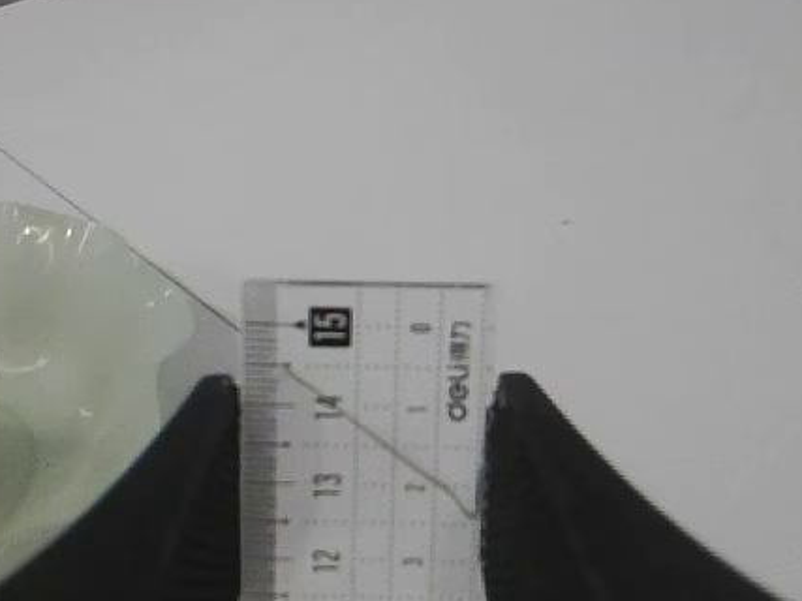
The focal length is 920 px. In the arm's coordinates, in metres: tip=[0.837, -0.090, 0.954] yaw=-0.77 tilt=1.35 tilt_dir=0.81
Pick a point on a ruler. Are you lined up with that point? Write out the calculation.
Ruler: at (365, 491)
Going straight down, the gripper lands at: (358, 402)
Error right in the picture: about 0.001 m
Error up in the picture: about -0.009 m
Picture right, in the arm's axes = (cos(yaw), sin(yaw)) = (cos(-0.77), sin(-0.77)) = (0.718, -0.696)
Picture up, in the arm's axes = (-sin(yaw), cos(yaw)) = (0.696, 0.718)
Move = error right * picture right + error up * picture up = 0.001 * (0.718, -0.696) + (-0.009) * (0.696, 0.718) = (-0.006, -0.007) m
Goal = tip + move = (0.837, -0.090) + (-0.006, -0.007) = (0.831, -0.097) m
Distance to move = sqrt((-0.006)^2 + (-0.007)^2) = 0.009 m
Lined up (within 0.02 m)? 0.009 < 0.02, so yes
